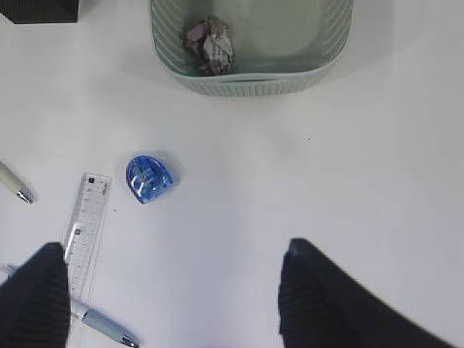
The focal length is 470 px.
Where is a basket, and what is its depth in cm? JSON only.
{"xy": [284, 0], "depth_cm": 44.5}
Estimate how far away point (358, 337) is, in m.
0.076
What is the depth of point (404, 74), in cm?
41.5
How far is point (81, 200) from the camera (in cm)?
45.4
